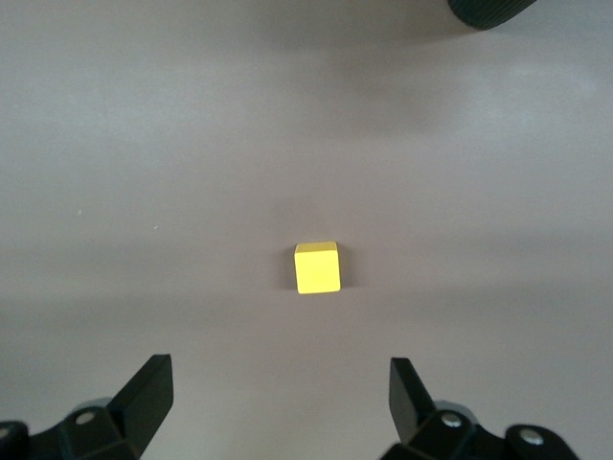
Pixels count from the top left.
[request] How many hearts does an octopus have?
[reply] Three hearts
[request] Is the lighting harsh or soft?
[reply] The lighting looks soft, with blurry-edged shadows.
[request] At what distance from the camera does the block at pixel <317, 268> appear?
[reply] 0.428 m
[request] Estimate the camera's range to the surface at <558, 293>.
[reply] 0.471 m
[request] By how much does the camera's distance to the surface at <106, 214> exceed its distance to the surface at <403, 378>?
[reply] 0.341 m
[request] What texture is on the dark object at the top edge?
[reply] It has fine ridges running along it.
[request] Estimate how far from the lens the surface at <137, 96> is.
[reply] 0.440 m
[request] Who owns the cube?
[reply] The photo can't show who owns it.
